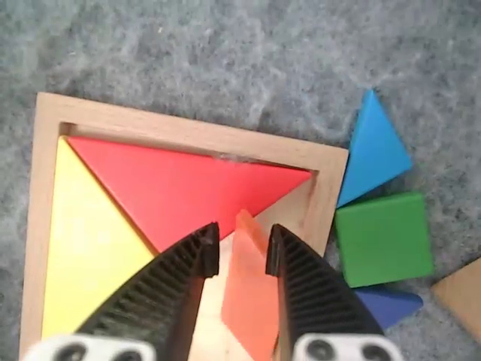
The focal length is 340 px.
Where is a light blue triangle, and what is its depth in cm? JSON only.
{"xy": [372, 150], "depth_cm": 13.7}
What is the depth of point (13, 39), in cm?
14.0
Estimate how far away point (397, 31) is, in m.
0.14
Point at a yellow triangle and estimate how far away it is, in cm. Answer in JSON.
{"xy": [79, 248], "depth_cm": 14.2}
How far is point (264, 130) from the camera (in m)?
0.14
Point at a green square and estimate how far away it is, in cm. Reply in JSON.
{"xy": [383, 237], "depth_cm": 14.3}
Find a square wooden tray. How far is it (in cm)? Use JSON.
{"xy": [45, 150], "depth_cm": 13.6}
